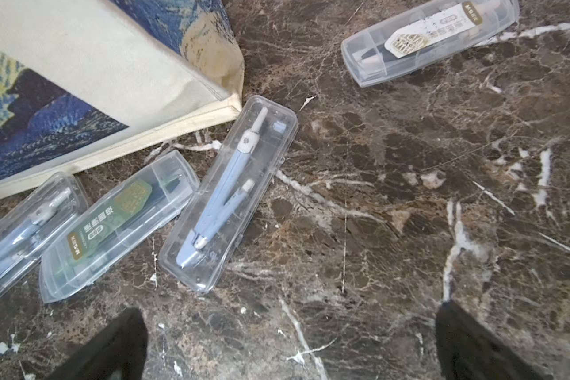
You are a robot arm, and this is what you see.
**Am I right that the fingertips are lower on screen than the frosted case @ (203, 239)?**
Yes.

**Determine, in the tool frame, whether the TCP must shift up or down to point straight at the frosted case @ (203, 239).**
The gripper should go down.

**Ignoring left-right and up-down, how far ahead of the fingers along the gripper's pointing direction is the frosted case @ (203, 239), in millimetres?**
That'd be 102 mm.

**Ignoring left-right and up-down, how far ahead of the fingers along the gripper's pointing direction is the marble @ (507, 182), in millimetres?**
That'd be 112 mm.

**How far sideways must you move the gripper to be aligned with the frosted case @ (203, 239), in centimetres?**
Approximately 6.3 cm left.

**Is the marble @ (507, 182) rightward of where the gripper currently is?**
yes

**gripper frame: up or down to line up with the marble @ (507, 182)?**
Move the gripper down.

